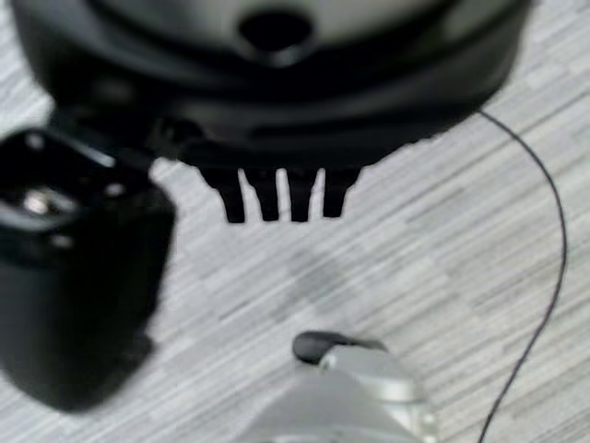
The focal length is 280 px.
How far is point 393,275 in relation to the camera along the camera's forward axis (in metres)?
0.571

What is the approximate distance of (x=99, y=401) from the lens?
108 mm

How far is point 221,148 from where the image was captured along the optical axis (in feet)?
0.237

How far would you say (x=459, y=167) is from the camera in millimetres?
577

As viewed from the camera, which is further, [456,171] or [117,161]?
[456,171]

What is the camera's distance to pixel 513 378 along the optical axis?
0.527m

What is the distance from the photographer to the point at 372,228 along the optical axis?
59.3 centimetres

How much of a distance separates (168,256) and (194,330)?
612mm

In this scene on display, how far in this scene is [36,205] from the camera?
0.083 metres

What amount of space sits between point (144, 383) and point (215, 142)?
2.598 feet

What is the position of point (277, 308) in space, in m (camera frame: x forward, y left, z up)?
(0.610, 0.038, -0.170)

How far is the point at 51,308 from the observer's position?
3.37 inches

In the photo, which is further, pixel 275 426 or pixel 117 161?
pixel 275 426

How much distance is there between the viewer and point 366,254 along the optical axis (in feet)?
1.928

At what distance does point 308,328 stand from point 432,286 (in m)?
0.266

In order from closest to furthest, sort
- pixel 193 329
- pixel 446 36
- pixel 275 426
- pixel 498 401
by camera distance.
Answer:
pixel 446 36, pixel 275 426, pixel 498 401, pixel 193 329

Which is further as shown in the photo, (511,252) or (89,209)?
(511,252)

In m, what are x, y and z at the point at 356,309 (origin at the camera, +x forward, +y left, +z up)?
(0.573, -0.127, -0.162)

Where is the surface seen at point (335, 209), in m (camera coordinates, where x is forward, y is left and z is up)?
(0.152, -0.022, 0.012)

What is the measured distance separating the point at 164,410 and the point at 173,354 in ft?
0.399

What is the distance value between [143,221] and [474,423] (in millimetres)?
678

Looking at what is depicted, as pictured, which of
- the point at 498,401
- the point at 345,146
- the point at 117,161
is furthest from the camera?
the point at 498,401

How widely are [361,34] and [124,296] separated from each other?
0.340 feet
